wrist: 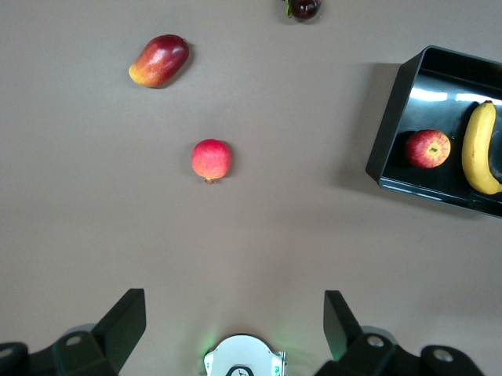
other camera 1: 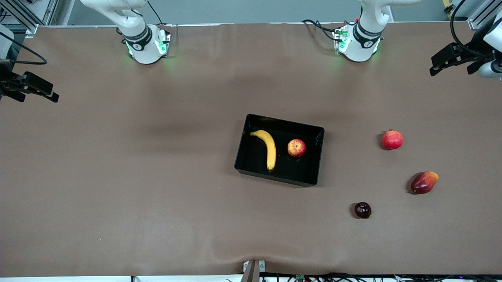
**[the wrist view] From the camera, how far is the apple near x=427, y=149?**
The estimated depth of the apple near x=427, y=149 from the camera is 0.549 metres.

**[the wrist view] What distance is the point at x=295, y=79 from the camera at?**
The point at x=295, y=79 is at a depth of 0.591 metres.

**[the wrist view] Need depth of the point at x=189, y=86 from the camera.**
The point at x=189, y=86 appears at a camera distance of 0.600 metres.

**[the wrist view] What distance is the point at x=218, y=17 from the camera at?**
Seen from the camera, the point at x=218, y=17 lies at a depth of 0.569 metres.

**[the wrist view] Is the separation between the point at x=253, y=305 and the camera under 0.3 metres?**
no

